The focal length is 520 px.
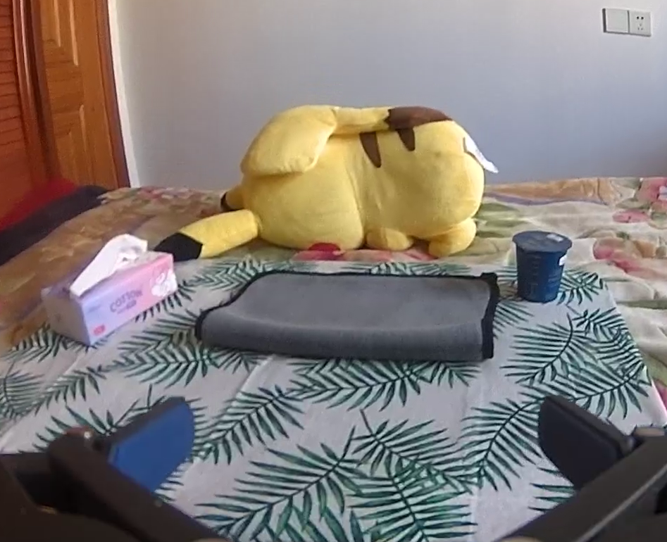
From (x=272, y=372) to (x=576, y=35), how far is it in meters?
1.514

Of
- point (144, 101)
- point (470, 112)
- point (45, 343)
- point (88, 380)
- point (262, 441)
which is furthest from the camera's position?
point (144, 101)

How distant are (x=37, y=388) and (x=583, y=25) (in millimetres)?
1695

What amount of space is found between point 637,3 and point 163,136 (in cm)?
179.6

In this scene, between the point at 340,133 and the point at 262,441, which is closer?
the point at 262,441

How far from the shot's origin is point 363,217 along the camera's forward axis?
2.534 feet

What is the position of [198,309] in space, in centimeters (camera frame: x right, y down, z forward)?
(-15.7, 4.4, 59.3)

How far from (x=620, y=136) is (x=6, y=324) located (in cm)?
172.6

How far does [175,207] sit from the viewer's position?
1031 millimetres

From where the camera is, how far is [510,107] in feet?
5.150

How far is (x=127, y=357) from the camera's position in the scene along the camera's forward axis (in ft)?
1.645

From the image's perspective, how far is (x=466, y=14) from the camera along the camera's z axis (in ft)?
4.886

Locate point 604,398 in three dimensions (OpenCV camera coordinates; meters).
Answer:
(0.221, 0.104, 0.378)

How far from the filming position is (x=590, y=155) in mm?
1550

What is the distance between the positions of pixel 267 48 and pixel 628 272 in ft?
4.843

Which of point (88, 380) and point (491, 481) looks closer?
point (491, 481)

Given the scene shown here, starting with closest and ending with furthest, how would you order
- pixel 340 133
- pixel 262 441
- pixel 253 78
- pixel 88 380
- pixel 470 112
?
1. pixel 262 441
2. pixel 88 380
3. pixel 340 133
4. pixel 470 112
5. pixel 253 78

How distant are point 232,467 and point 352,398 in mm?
118

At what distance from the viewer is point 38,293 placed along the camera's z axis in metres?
0.683

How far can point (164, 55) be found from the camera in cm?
181.3

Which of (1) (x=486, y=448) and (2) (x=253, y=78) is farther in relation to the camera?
(2) (x=253, y=78)

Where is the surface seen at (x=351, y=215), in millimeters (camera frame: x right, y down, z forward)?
(27, -82, 768)

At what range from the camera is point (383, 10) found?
1.555m
